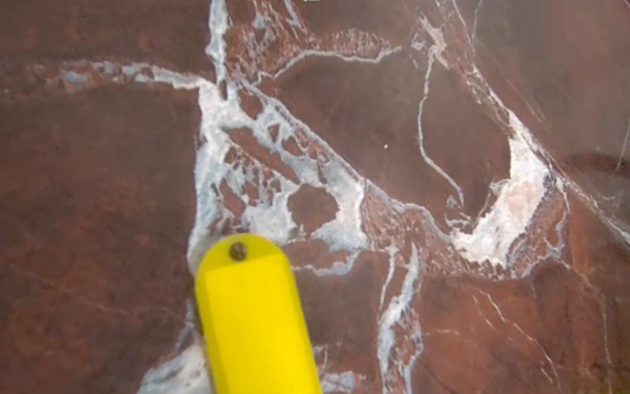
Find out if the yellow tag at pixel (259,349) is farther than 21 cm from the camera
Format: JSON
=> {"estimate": false}
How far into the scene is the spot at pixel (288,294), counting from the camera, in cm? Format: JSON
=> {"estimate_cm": 10.7}
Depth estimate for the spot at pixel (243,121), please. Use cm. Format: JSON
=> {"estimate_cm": 12.2}
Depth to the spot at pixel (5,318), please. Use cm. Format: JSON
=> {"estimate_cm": 8.6}
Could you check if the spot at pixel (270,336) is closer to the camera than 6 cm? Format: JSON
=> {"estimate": false}
